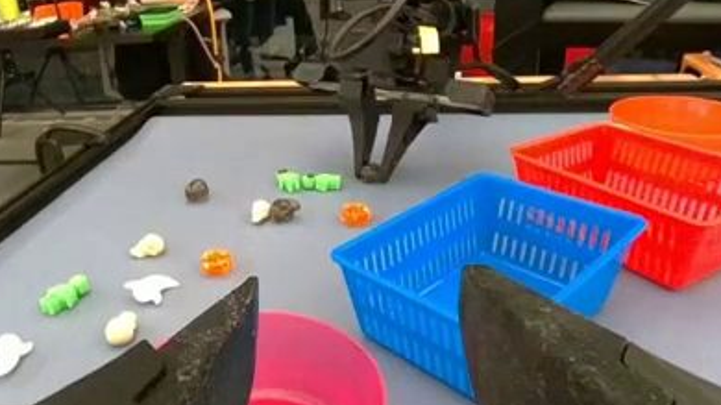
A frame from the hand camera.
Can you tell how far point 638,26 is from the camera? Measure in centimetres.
68.9
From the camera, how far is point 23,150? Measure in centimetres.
301.0
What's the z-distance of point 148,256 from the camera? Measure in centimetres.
44.3
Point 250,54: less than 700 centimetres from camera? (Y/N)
Y
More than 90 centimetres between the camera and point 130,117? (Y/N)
N
